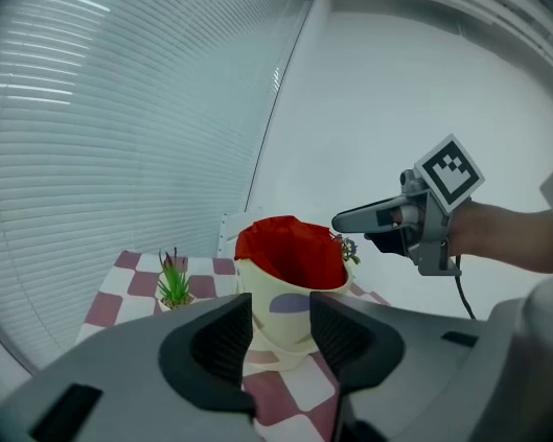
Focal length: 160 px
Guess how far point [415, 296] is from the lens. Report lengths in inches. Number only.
21.7
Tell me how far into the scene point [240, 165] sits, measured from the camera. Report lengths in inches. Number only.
28.4
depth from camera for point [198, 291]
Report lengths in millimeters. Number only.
334
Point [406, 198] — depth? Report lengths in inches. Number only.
5.9
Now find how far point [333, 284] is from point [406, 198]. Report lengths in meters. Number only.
0.167
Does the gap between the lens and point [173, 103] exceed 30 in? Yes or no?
No
